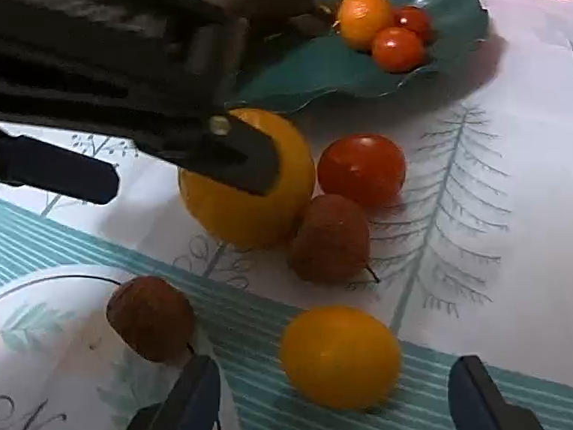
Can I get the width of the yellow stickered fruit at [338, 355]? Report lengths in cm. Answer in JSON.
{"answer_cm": 3.7}
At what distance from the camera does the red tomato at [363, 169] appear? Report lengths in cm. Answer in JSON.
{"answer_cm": 17.9}
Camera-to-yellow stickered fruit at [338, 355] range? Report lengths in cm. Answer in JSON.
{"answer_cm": 12.6}
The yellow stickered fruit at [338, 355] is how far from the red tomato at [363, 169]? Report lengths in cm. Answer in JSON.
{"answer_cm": 8.1}
